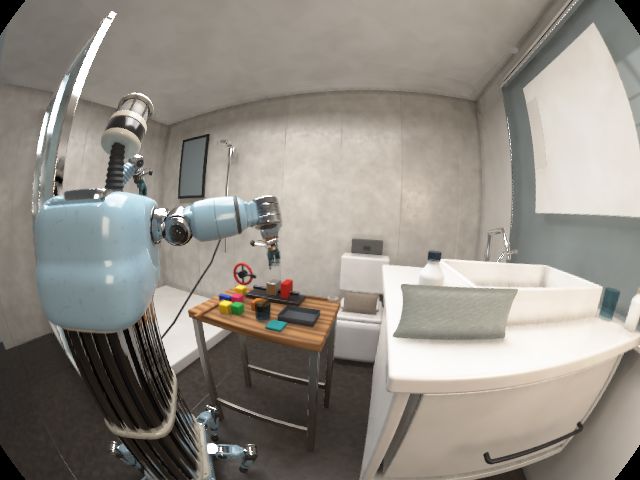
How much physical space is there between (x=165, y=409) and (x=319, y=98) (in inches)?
104.61

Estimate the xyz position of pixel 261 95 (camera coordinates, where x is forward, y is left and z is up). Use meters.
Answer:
(2.170, 0.660, 1.630)

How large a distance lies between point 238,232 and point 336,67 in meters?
1.842

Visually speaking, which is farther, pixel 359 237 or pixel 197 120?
pixel 197 120

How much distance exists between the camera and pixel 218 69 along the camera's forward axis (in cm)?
154.7

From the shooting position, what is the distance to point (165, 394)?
454 mm

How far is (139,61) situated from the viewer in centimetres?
108.8

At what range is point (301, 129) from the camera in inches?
86.95

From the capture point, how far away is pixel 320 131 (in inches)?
85.20

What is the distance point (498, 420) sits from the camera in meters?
0.345

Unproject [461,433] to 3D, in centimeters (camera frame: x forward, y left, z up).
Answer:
(37.5, -38.3, -52.4)

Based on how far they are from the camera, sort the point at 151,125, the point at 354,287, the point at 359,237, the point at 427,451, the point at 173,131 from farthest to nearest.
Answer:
the point at 173,131 > the point at 151,125 > the point at 359,237 > the point at 354,287 > the point at 427,451

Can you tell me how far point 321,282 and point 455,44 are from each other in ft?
8.110

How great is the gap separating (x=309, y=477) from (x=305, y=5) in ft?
8.636

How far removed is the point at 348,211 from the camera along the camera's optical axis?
7.184ft

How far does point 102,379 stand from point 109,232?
365mm

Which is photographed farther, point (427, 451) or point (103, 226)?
point (427, 451)

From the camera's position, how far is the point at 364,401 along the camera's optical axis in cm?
129.7

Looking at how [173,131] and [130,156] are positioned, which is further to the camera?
[173,131]

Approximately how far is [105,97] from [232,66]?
5.413ft

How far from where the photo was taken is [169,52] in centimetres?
112.2

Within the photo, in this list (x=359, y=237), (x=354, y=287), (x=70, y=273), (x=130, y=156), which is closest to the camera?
(x=70, y=273)

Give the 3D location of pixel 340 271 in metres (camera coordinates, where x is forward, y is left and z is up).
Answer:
(2.058, -0.186, -0.286)
